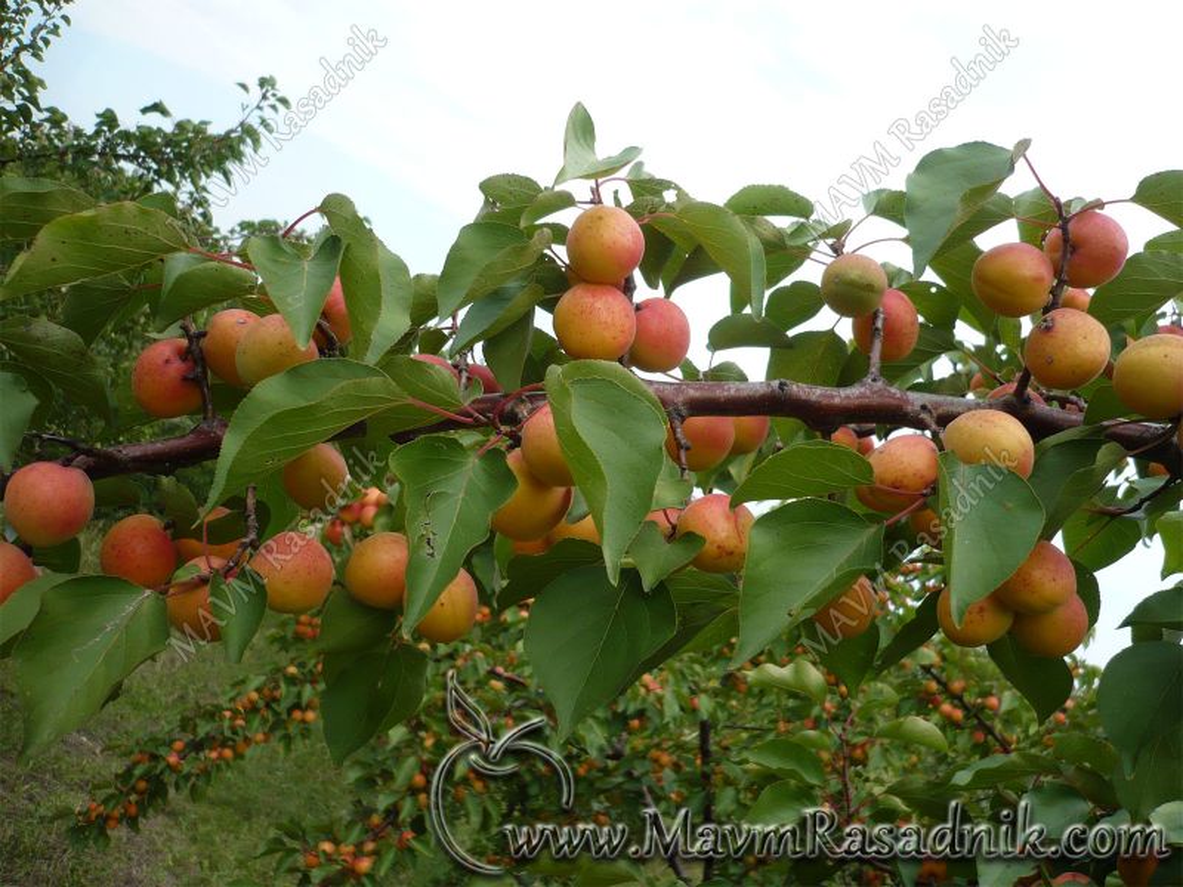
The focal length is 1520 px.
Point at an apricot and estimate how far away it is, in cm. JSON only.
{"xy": [991, 441], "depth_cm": 67.6}
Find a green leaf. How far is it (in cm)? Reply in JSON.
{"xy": [609, 445], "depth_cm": 61.4}
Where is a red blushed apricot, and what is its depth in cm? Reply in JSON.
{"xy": [1090, 249], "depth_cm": 78.5}
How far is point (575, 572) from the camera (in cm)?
71.1
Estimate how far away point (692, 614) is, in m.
0.752
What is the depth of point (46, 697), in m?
0.695
